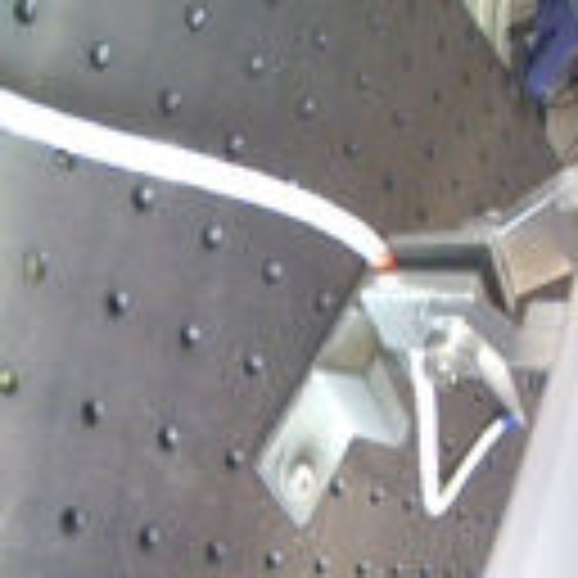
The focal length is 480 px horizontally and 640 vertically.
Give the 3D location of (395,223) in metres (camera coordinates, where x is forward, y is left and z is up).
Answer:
(0.206, -0.048, 0.023)

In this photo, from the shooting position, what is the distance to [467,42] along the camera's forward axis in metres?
0.250

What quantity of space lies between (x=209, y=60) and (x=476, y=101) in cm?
16.9

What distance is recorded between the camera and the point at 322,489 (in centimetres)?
17.6

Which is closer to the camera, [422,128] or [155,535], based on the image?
[155,535]

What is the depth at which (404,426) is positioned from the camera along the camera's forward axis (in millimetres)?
166

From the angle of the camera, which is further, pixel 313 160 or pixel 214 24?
pixel 313 160

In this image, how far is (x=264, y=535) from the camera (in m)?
0.164

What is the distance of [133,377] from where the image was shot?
5.36 inches

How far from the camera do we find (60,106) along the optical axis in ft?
0.404

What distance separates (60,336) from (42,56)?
2.36 inches

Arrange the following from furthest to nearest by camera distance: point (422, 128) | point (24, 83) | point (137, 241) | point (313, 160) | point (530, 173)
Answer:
point (530, 173) > point (422, 128) > point (313, 160) > point (137, 241) > point (24, 83)

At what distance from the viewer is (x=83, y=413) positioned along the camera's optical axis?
0.127 metres

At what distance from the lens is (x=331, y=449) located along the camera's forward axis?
0.587 ft

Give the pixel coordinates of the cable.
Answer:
(205, 169)

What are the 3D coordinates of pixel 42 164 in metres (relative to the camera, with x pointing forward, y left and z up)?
(0.120, 0.067, 0.027)

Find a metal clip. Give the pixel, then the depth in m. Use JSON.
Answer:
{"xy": [340, 408], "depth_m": 0.180}
